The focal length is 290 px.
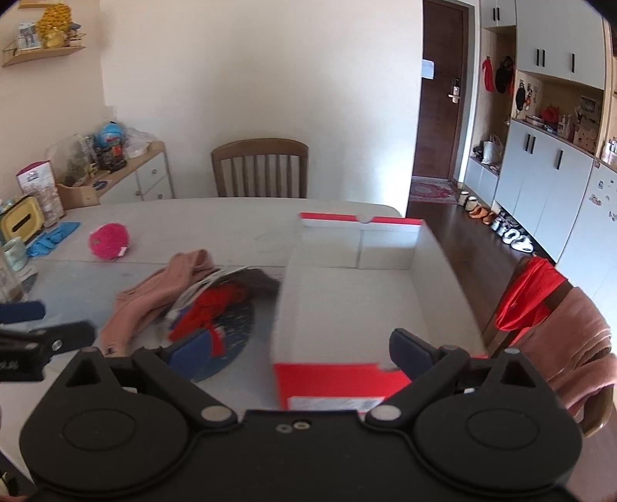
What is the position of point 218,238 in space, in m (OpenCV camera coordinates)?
(-0.178, -0.051, 0.519)

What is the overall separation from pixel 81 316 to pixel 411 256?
22.21 inches

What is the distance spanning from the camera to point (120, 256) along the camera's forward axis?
483 millimetres

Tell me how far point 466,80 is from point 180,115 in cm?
225.7

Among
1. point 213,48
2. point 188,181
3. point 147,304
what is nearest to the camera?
point 147,304

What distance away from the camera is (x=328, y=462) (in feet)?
0.14

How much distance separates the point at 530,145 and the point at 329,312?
2.05 meters

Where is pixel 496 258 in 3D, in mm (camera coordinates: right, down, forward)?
(1333, -51, 1739)

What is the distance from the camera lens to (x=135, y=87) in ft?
3.46

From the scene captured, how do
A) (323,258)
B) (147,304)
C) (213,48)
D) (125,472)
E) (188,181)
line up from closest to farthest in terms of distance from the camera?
(125,472) < (147,304) < (323,258) < (213,48) < (188,181)

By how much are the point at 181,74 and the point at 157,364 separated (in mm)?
1496

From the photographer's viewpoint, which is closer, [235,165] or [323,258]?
[323,258]

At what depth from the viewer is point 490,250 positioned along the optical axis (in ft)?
5.99

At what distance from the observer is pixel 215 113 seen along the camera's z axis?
1184mm

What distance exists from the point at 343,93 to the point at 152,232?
41.87 inches

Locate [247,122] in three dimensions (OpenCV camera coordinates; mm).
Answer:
(-310, -691, 1226)

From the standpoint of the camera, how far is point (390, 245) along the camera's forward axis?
0.45m

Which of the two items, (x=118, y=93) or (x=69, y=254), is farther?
(x=118, y=93)

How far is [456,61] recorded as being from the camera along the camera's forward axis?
71.58 inches

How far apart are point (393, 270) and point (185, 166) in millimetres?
1289

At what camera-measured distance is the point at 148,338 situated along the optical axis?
1.059 feet

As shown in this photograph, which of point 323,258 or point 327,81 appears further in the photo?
point 327,81

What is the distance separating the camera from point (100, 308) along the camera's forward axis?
0.36m
